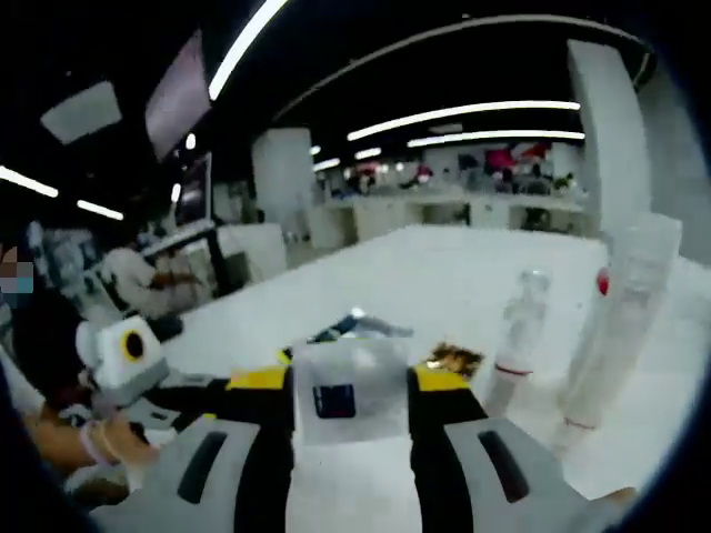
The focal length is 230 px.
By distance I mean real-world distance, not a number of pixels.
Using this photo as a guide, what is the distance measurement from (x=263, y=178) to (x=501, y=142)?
4.685 metres

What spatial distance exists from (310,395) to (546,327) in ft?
1.103

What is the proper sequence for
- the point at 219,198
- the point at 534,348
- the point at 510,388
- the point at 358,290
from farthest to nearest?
the point at 219,198 > the point at 358,290 > the point at 534,348 > the point at 510,388

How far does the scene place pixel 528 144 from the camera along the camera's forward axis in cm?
326.0

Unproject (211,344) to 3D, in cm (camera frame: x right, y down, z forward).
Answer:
(-24.8, 14.0, 34.4)

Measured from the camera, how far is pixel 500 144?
3.587 meters

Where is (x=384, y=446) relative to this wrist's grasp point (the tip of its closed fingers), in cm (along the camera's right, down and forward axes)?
(1.6, 10.2, 3.1)

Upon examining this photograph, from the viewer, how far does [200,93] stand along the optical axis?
18.34 inches

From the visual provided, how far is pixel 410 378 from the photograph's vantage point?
0.313 ft

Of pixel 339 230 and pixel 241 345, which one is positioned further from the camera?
pixel 339 230

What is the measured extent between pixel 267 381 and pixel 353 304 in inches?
13.67

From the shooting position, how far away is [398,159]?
461.5 centimetres

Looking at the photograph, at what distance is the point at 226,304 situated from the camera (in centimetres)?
50.6

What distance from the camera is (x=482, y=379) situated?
0.208 meters

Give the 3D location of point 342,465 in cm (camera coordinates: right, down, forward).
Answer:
(-0.9, 16.7, 14.4)

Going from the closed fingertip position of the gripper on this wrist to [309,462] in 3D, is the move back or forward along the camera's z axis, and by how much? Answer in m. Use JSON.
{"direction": "forward", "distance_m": 0.020}

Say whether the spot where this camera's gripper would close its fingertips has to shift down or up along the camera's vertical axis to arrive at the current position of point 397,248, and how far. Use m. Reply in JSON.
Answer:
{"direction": "up", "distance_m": 0.110}

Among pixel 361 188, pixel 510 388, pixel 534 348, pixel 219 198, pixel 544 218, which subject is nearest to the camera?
pixel 510 388

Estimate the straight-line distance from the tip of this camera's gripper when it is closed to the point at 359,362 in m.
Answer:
0.030

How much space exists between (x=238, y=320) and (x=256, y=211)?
4.230m

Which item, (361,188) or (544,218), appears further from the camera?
(361,188)

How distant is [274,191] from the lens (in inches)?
156.02

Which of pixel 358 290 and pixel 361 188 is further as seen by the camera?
pixel 361 188

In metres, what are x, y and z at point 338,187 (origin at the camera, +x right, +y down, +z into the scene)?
(-0.314, -1.618, 4.719)

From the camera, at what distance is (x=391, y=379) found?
9.9 centimetres

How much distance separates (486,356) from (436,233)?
0.694m

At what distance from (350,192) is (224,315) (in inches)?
177.39
